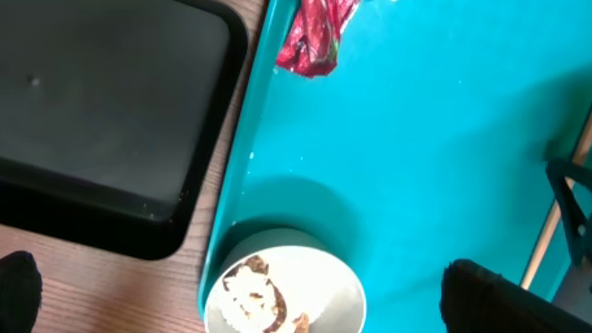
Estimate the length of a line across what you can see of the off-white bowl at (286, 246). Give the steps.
Actual span ≈ 11.9 cm
Edge pixels: (209, 293), (364, 293)
Apparent span = 364 − 209 = 155 px
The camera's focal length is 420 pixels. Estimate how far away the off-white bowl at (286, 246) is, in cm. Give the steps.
Distance from the camera = focal length × actual span ÷ apparent span = 420 × 11.9 ÷ 155 = 32.2 cm
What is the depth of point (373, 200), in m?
0.343
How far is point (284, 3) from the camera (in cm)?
28.5
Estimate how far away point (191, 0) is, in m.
0.287
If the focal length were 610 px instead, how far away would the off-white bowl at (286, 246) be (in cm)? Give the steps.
Distance from the camera = focal length × actual span ÷ apparent span = 610 × 11.9 ÷ 155 = 46.8 cm
